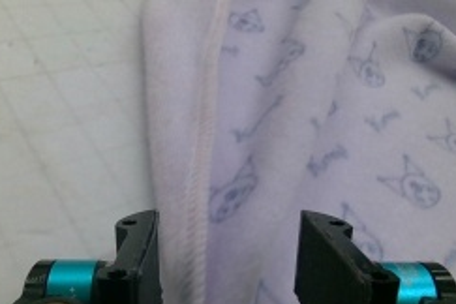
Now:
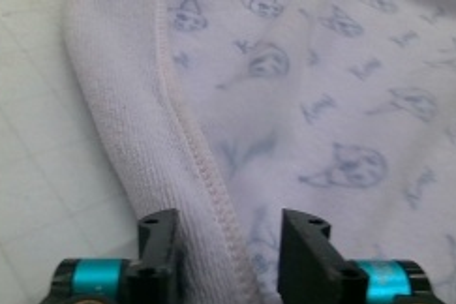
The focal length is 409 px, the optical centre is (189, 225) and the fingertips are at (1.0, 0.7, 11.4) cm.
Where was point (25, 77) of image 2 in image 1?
[120, 125]
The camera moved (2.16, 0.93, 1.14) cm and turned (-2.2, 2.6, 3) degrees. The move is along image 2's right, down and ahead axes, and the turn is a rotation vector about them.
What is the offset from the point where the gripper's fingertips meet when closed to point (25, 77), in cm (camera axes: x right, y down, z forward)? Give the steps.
Same point in image 1: (120, 125)
Lens distortion: small
Corrected for the turn = (120, 125) rotated by (2.2, -2.6, -3) degrees = (94, 112)
Disparity in x = 94 − 25 = 69 px
Pixels from centre = 94 − 189 = -95 px
Depth = (focal length × move right − pixels from centre × move ahead) / disparity = (409 × 2.16 − (-95) × 1.14) / 69 = (883.44 − (-108.3)) / 69 = 991.74 / 69 = 14.4 cm
Right of the camera = (x − centre x) × depth / focal length = (25 − 189) × 14.4 / 409 = -5.8 cm
Down from the camera = (y − centre y) × depth / focal length = (77 − 225) × 14.4 / 409 = -5.2 cm
Offset = (right, down, depth) − fingertips = (-5.8, -5.2, 14.4) − (1.0, 0.7, 11.4) = (-6.8, -5.9, 3.0) cm
Between the fingers? no
